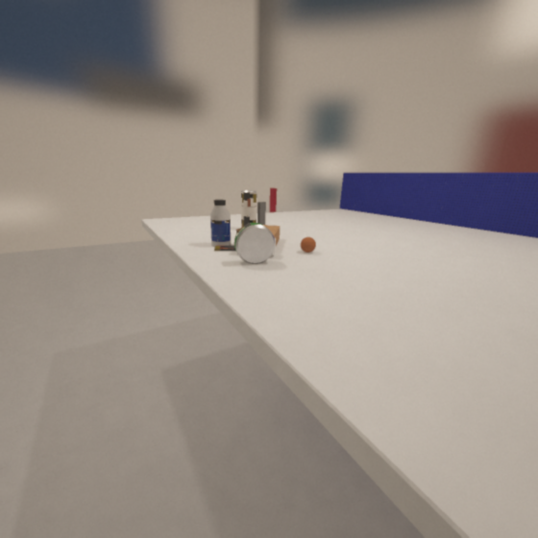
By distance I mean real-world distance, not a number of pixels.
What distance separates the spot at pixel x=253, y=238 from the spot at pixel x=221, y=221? about 166 mm
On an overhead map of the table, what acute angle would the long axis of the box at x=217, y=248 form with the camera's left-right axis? about 6 deg
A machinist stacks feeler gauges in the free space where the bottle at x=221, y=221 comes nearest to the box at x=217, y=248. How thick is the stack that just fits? about 8 mm
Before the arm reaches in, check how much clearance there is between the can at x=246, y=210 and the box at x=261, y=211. about 16 mm
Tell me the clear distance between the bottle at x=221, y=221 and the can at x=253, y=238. about 124 mm
